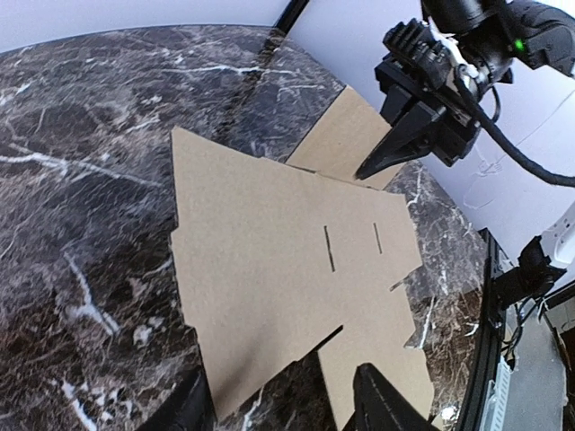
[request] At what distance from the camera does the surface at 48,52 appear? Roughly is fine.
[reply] It's roughly 0.27m from the lens.
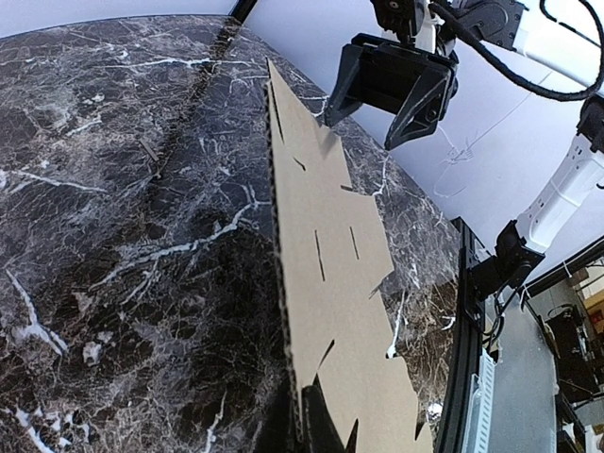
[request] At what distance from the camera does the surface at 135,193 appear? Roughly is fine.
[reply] It's roughly 0.26m from the lens.
